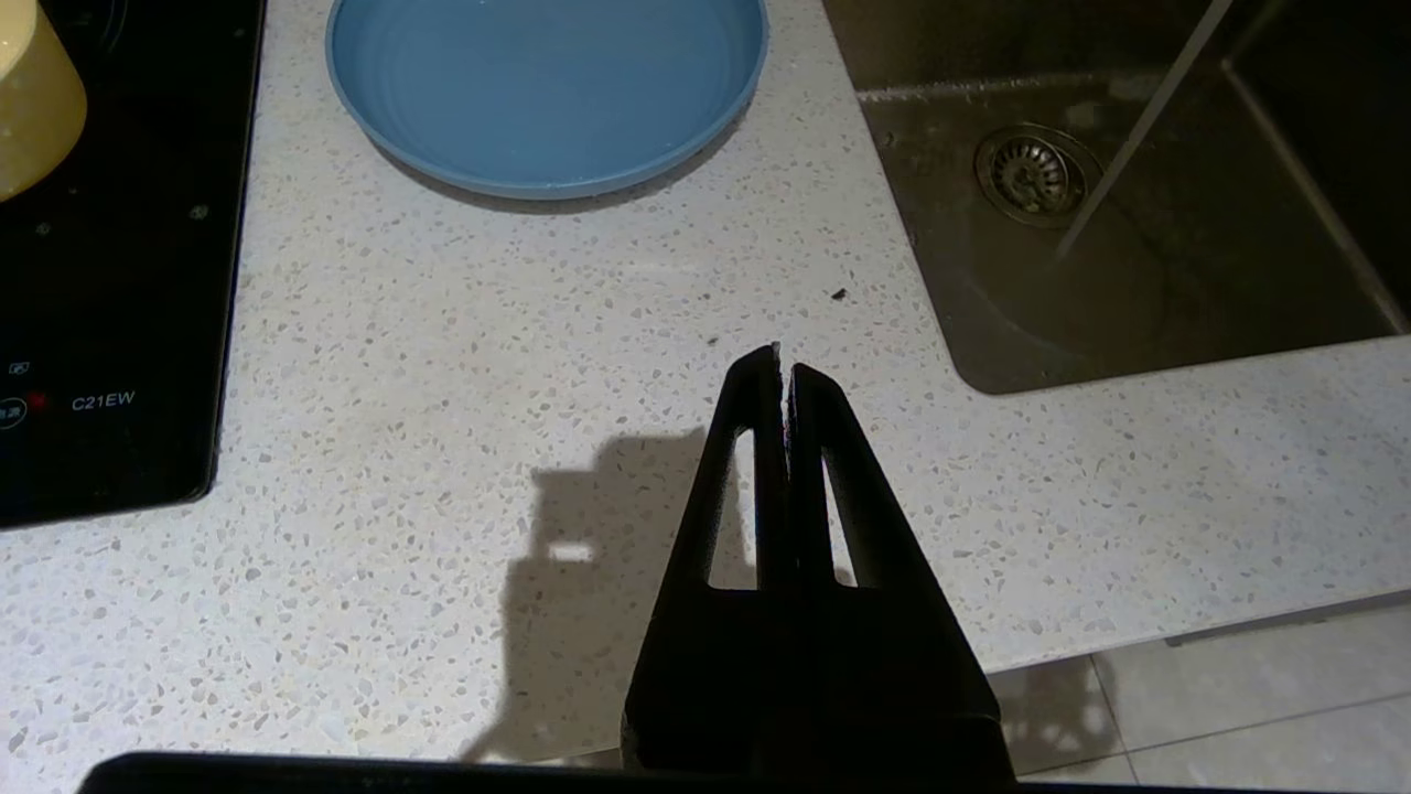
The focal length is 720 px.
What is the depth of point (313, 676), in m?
0.238
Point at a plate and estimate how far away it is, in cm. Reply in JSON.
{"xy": [545, 94], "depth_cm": 34.0}
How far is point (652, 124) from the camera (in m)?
0.334
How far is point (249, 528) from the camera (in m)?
0.257
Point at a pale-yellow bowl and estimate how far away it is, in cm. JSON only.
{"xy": [33, 104], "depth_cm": 29.0}
